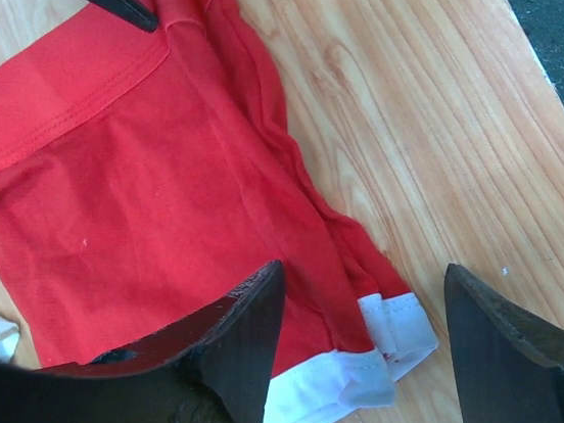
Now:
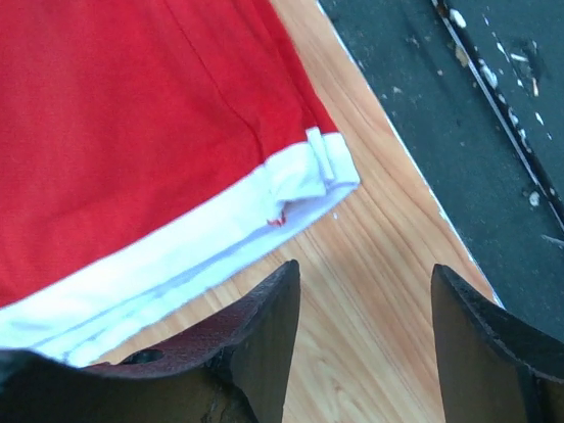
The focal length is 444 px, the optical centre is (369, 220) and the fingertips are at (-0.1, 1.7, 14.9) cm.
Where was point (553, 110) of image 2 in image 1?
out of view
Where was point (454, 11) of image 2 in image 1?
out of view
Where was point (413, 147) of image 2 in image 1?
out of view
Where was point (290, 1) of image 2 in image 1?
[477, 9]
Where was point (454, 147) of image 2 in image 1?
out of view
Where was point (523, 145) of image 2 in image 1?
out of view
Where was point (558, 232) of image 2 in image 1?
out of view
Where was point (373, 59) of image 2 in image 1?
out of view
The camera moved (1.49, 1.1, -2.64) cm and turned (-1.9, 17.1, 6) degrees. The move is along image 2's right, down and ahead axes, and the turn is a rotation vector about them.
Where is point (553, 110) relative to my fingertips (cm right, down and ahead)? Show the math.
In image 1: out of view, so can't triangulate
Depth by eye ≈ 16.4 cm
Right of the camera = (x - centre x) * depth / focal length = (553 - 369) * 16.4 / 444 = 6.8 cm
Down from the camera = (y - centre y) * depth / focal length = (110 - 220) * 16.4 / 444 = -4.1 cm
From the fingertips = (right, down, depth) - fingertips = (6.8, -4.1, 16.4) - (-0.1, 1.7, 14.9) = (6.9, -5.8, 1.5) cm
Between the fingers? no
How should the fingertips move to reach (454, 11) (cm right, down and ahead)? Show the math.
In image 1: out of view, so can't triangulate
Depth by eye ≈ 16.0 cm
Right of the camera = (x - centre x) * depth / focal length = (454 - 369) * 16.0 / 444 = 3.1 cm
Down from the camera = (y - centre y) * depth / focal length = (11 - 220) * 16.0 / 444 = -7.5 cm
From the fingertips = (right, down, depth) - fingertips = (3.1, -7.5, 16.0) - (-0.1, 1.7, 14.9) = (3.2, -9.2, 1.1) cm
Between the fingers? no
